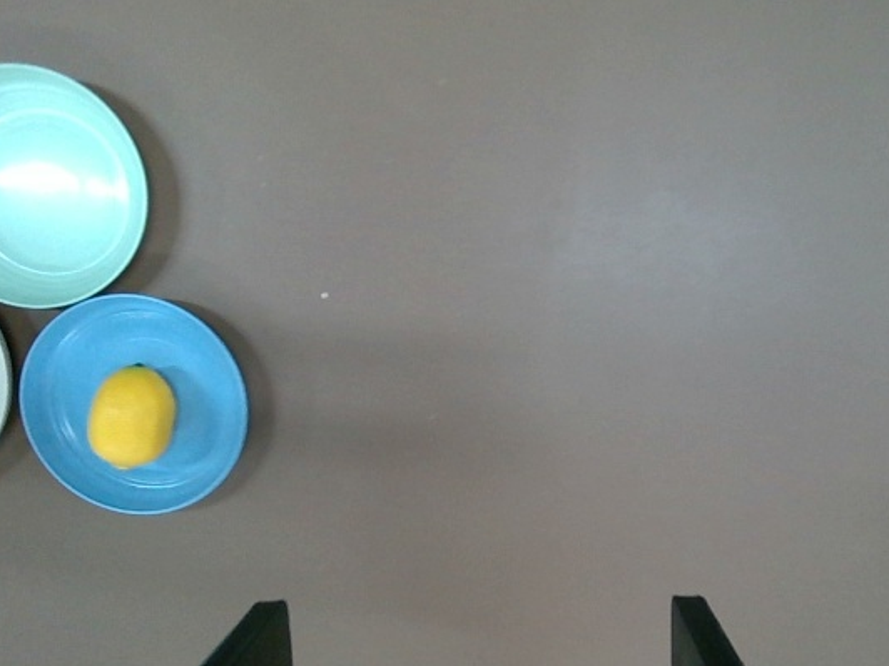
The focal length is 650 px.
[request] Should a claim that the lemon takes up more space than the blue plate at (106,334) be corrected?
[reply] Yes.
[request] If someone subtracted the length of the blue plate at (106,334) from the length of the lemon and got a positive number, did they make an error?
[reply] Yes.
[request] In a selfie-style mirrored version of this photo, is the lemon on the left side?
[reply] No.
